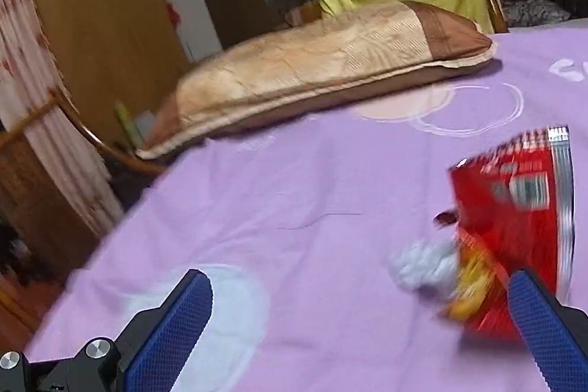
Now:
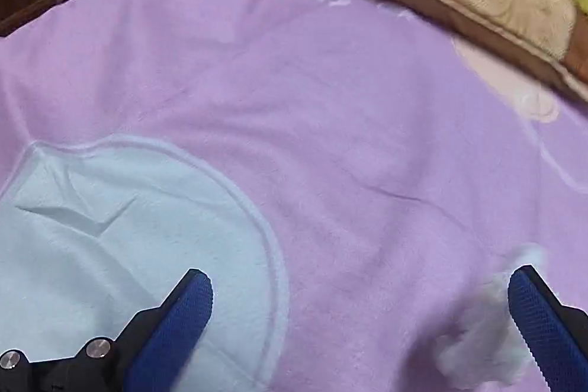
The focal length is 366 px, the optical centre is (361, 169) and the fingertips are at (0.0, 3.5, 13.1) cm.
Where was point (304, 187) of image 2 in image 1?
[266, 246]
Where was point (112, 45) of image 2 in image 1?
[146, 239]
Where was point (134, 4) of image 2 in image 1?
[147, 215]
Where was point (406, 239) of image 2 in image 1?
[318, 238]
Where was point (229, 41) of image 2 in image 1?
[210, 203]
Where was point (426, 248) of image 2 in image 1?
[333, 236]
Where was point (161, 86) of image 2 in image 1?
[181, 243]
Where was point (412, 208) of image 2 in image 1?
[322, 222]
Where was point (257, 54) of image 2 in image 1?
[227, 201]
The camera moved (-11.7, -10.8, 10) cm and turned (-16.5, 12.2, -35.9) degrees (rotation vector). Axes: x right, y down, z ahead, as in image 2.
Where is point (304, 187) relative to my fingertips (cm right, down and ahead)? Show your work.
In image 1: (266, 246)
Lens distortion: small
Corrected for the turn = (266, 246) rotated by (16.5, -12.2, 35.9) degrees = (183, 46)
Shift in y = 46 - 187 = -141 px
Pixels from centre = 46 - 169 = -123 px
Depth = (focal length * move down - pixels from centre * move ahead) / shift = (366 * (-10.8) - (-123) * 10) / (-141) = (-3952.8 - (-1230)) / (-141) = -2722.8 / (-141) = 19.3 cm
Right of the camera = (x - centre x) * depth / focal length = (304 - 361) * 19.3 / 366 = -3.0 cm
Down from the camera = (y - centre y) * depth / focal length = (187 - 169) * 19.3 / 366 = 0.9 cm
Offset = (right, down, depth) - fingertips = (-3.0, 0.9, 19.3) - (0.0, 3.5, 13.1) = (-3.0, -2.6, 6.2) cm
Would closing now pinch that exact spot? no
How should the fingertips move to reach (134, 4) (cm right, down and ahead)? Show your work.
In image 1: (147, 215)
Lens distortion: too large to triangulate
Depth by eye: about 21.6 cm
Right of the camera: about -17.1 cm
Down from the camera: about -12.5 cm
Offset = (right, down, depth) - fingertips = (-17.1, -12.5, 21.6) - (0.0, 3.5, 13.1) = (-17.1, -16.0, 8.5) cm
Would closing now pinch that exact spot? no
